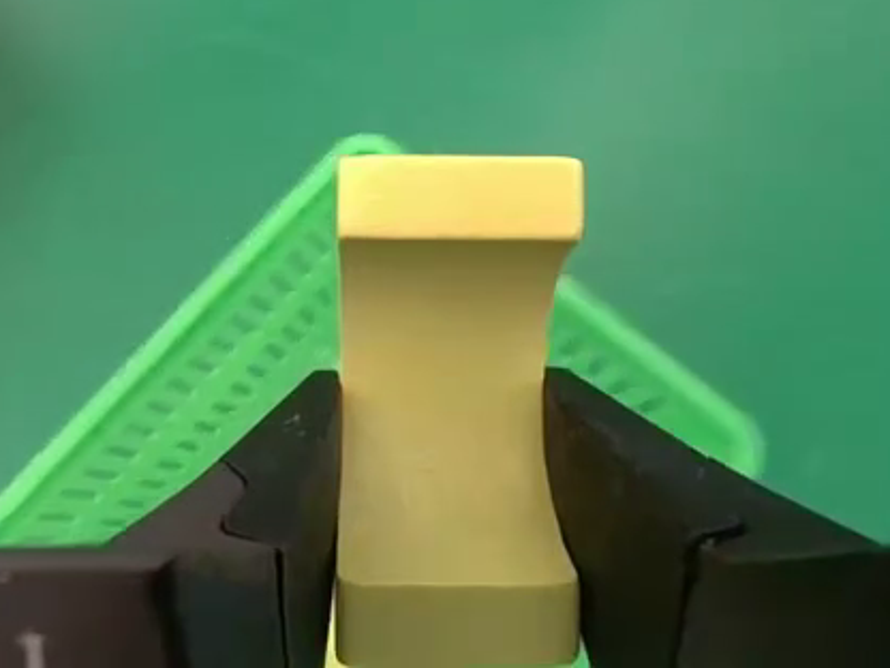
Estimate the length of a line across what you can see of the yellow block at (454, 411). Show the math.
Physical size ≈ 2.6 cm
Edges: (344, 411), (541, 412)
Size in pixels = √((541 - 344)² + (412 - 411)²) = 197 px
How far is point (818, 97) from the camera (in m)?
0.223
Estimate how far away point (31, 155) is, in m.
0.237
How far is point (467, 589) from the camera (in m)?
0.079
